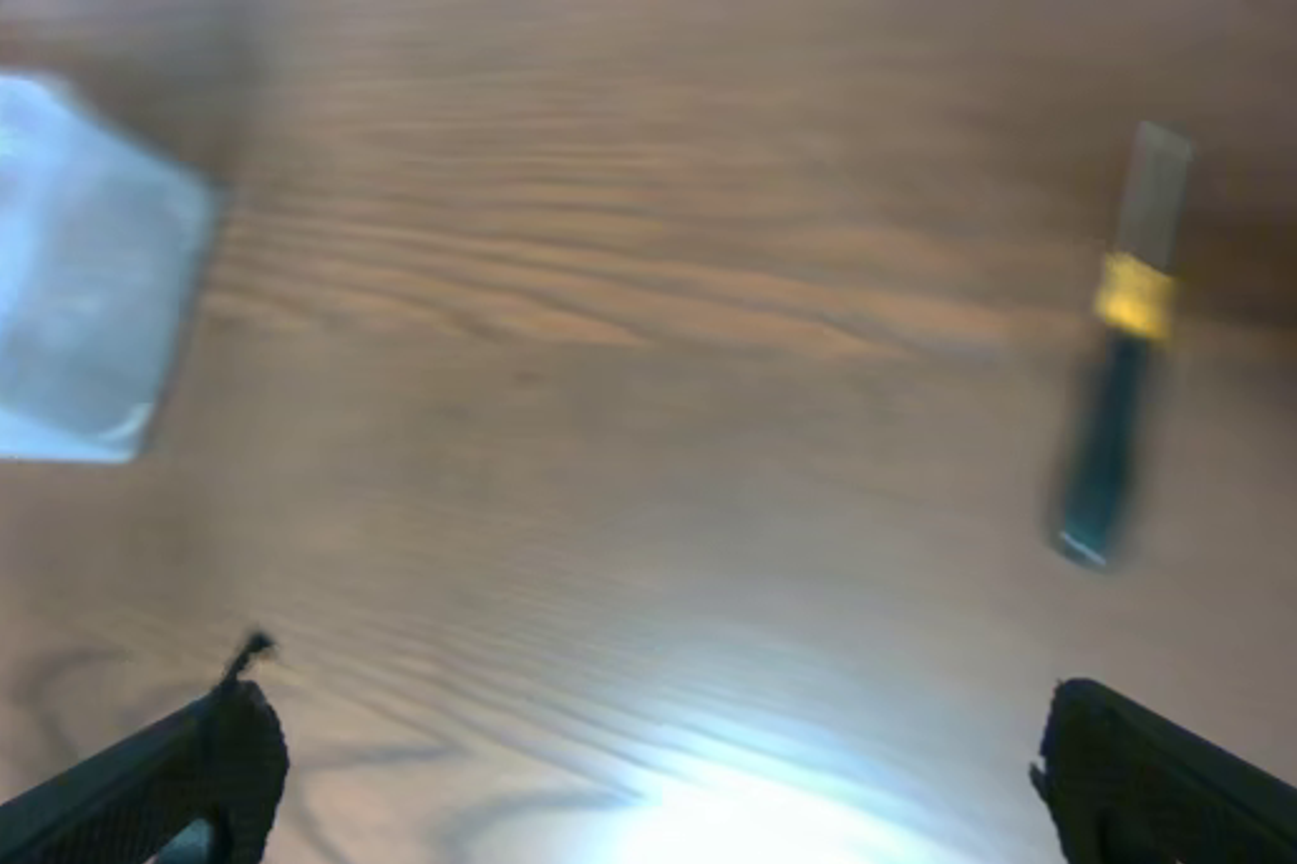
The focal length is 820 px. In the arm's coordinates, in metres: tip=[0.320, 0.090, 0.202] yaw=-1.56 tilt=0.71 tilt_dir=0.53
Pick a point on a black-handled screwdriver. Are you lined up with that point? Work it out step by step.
Black-handled screwdriver: pixel (1134, 285)
Where the gripper would land if lowered straight down: (891, 647)
Offset right in the picture ~ 0.084 m
Offset up in the picture ~ 0.119 m
Picture right, in the arm's axes = (cos(yaw), sin(yaw)) = (cos(-1.56), sin(-1.56)) = (0.011, -1.000)
Picture up, in the arm's axes = (-sin(yaw), cos(yaw)) = (1.000, 0.011)
Move = offset right * picture right + offset up * picture up = 0.084 * (0.011, -1.000) + 0.119 * (1.000, 0.011) = (0.120, -0.083) m
New position = tip + move = (0.320, 0.090) + (0.120, -0.083) = (0.440, 0.007) m
Length of the move = sqrt(0.120**2 + (-0.083)**2) = 0.146 m
Lined up (within 0.02 m)? 0.146 >= 0.02, so no
